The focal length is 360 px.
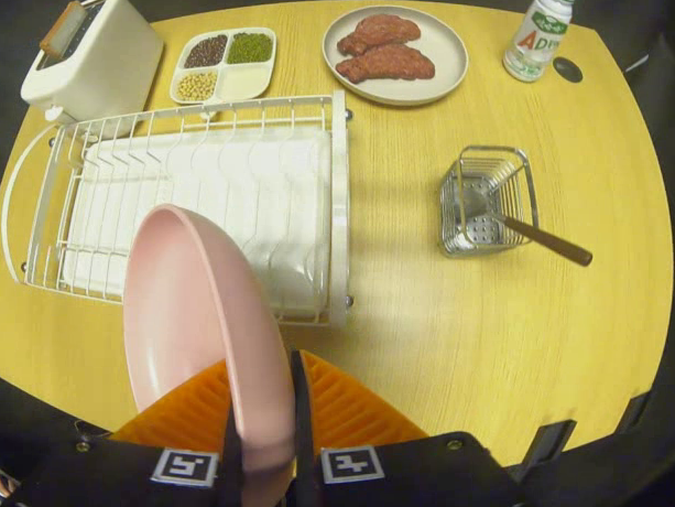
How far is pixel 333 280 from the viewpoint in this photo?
29.7 centimetres

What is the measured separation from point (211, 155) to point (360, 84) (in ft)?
0.74

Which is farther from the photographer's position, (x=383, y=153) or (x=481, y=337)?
(x=383, y=153)

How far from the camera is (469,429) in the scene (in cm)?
36.5

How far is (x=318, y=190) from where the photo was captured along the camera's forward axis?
0.40 m

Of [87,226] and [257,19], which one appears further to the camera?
[257,19]

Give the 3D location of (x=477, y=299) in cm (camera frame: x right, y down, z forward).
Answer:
(16.1, 6.2, 39.0)

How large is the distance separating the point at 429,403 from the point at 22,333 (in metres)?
0.60

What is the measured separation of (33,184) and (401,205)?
1.919 ft

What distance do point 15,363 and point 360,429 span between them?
63.3 cm

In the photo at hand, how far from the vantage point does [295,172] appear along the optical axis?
40.7 centimetres

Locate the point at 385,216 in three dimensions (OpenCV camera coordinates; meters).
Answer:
(0.056, -0.047, 0.411)

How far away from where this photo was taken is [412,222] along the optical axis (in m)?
0.41

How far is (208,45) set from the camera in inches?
17.74

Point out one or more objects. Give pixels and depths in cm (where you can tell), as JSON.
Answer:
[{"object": "white wire dish rack", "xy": [192, 198]}, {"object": "small steel wire basket", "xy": [487, 202]}, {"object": "round pink plate", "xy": [202, 321]}, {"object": "wooden table", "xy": [459, 332], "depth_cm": 38.6}, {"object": "brown-handled spoon", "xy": [542, 238]}]

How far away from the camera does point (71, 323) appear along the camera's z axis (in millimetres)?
403

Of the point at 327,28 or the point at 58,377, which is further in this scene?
the point at 327,28

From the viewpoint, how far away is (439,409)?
14.65 inches
